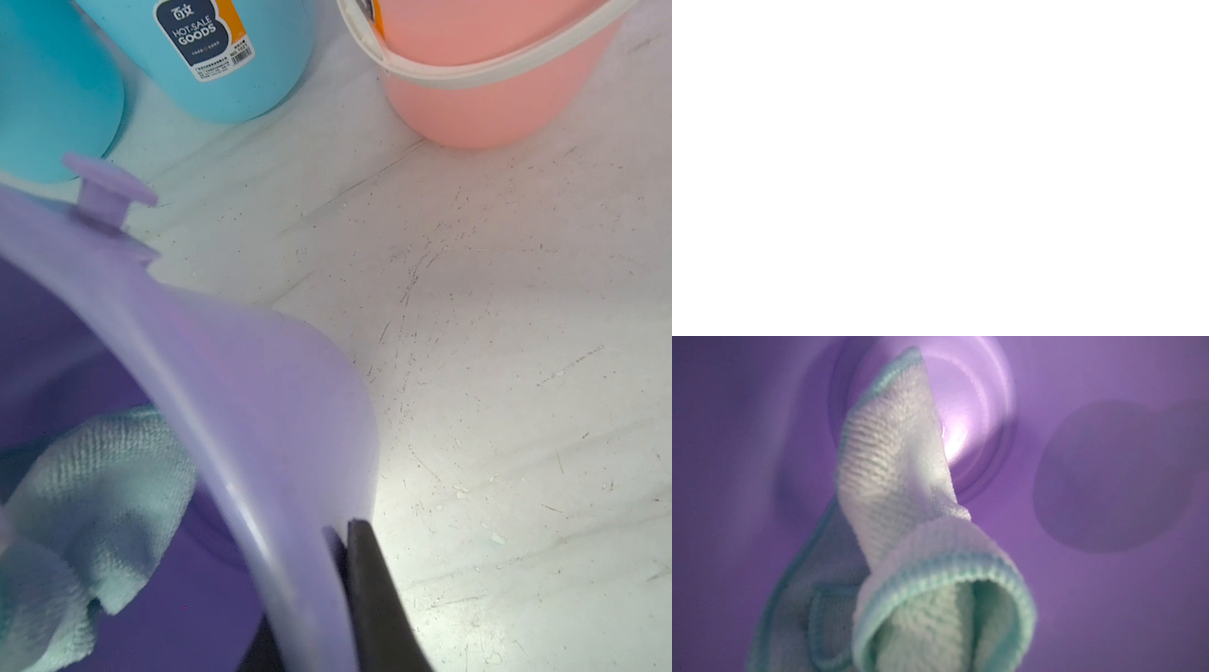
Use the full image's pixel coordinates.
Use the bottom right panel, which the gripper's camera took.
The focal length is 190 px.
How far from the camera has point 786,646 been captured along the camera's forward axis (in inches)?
2.51

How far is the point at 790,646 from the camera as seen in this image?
6.4 centimetres
